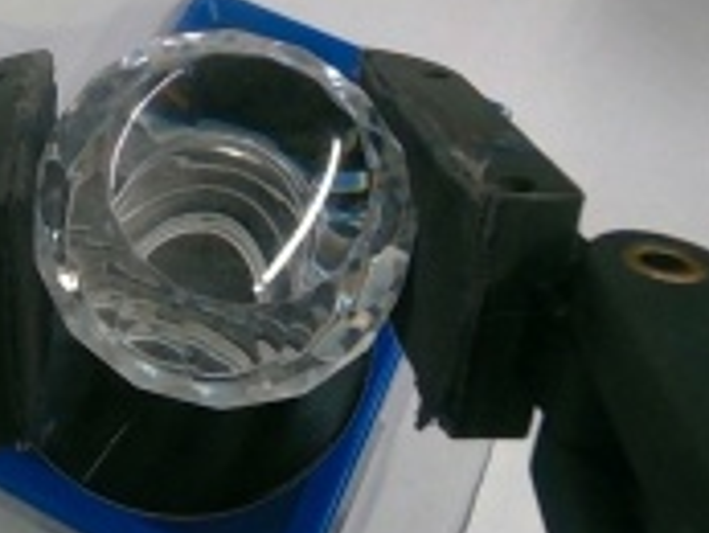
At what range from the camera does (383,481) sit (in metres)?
0.207

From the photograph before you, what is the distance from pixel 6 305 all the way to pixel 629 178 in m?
0.197

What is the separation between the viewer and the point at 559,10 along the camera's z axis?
0.260 metres

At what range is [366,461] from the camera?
0.199 m

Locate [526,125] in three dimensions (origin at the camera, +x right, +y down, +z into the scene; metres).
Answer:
(0.044, -0.038, 0.245)

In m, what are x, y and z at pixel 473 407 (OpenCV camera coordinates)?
(0.011, 0.013, 0.091)

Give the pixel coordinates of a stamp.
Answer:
(223, 231)

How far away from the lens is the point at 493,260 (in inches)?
3.27

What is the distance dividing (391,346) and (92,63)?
0.354 feet

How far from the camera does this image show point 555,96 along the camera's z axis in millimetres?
250

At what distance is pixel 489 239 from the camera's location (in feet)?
0.270

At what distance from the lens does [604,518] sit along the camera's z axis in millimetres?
79

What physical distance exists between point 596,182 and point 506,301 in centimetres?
16.6

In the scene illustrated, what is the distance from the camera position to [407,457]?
210mm

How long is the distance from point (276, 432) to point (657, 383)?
0.178 feet
